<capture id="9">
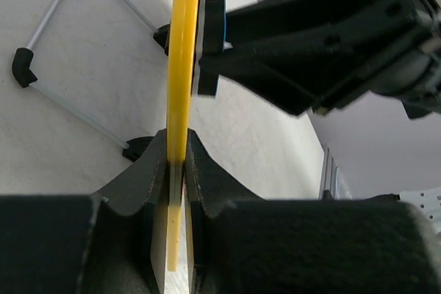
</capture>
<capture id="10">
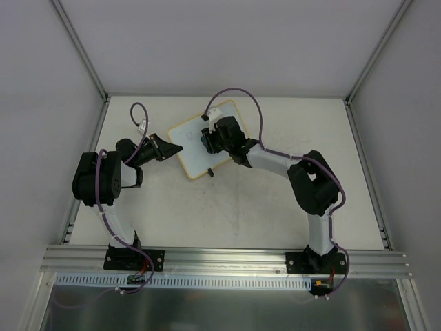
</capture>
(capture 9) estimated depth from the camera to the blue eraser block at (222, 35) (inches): 8.0
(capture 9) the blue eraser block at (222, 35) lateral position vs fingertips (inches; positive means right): 1.1
